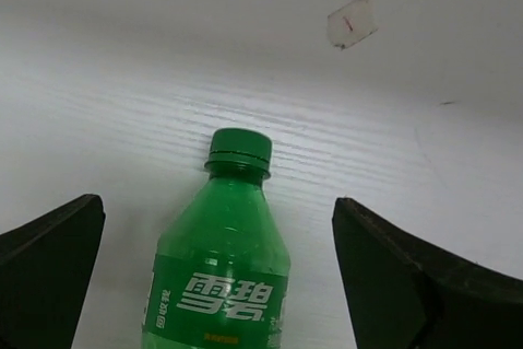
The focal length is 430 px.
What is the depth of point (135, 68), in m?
0.227
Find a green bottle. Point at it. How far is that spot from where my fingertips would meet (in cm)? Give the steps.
Where the fingertips would meet: pixel (215, 206), depth ≈ 14.9 cm
Green bottle: pixel (215, 304), depth ≈ 16.7 cm
Ahead = object depth − fingertip depth = 16.7 − 14.9 = 1.8 cm
Right of the fingertips ≈ -0.1 cm
Down from the fingertips ≈ 4.0 cm
Straight-line distance = √(ahead² + right² + down²) = √(1.8² + (-0.1)² + 4.0²) = 4.4 cm
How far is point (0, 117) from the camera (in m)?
0.222
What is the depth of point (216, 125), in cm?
22.9
